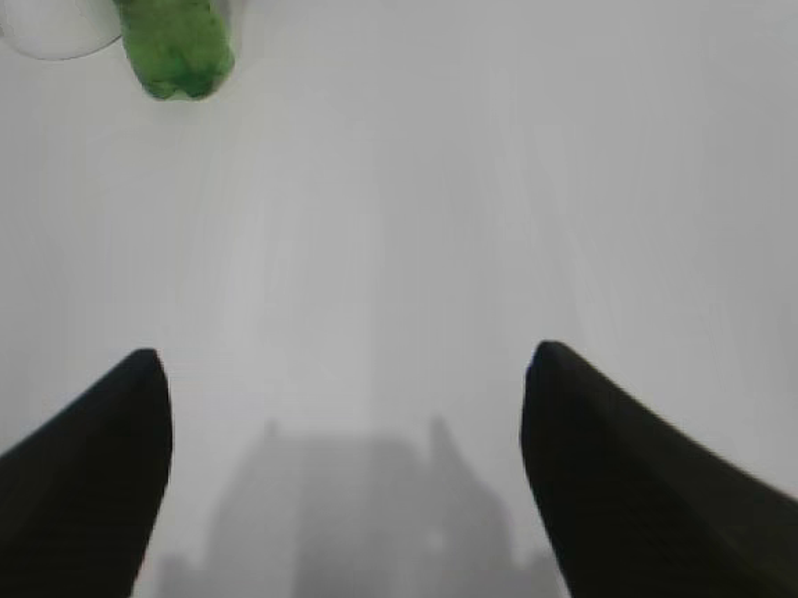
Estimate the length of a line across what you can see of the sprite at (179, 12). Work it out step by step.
Physical size ≈ 5.0 cm
Endpoints: (121, 30), (212, 3)
Size in pixels = sqrt((212 - 121)^2 + (30 - 3)^2) = 95 px
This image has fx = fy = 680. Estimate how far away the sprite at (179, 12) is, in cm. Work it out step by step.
Distance = focal length * physical size / size in pixels = 680 * 5.0 / 95 = 35.8 cm
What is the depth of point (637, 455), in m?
0.082
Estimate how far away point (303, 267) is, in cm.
32.7
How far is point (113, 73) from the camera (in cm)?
41.7
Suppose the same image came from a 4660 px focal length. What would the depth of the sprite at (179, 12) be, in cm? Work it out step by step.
Distance = focal length * physical size / size in pixels = 4660 * 5.0 / 95 = 245.3 cm
